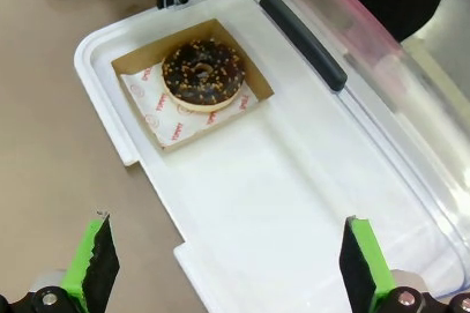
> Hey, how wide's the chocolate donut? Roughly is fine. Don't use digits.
Nine centimetres.
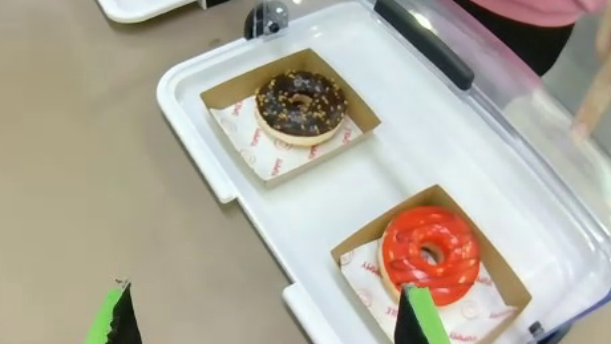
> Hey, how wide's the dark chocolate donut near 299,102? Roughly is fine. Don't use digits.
Nine centimetres.
